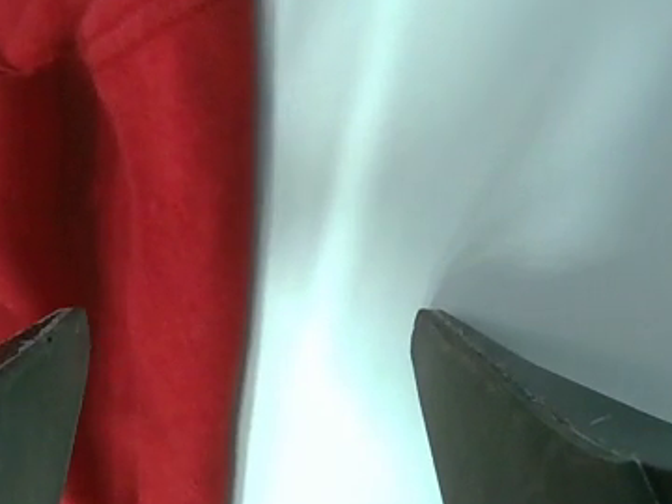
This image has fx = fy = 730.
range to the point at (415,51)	15.5 cm
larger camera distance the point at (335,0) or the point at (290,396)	The point at (290,396)
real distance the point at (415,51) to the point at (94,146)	10.0 cm
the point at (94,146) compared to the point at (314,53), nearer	The point at (314,53)
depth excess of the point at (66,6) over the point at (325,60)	2.6 cm
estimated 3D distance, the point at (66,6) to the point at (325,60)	8.2 cm
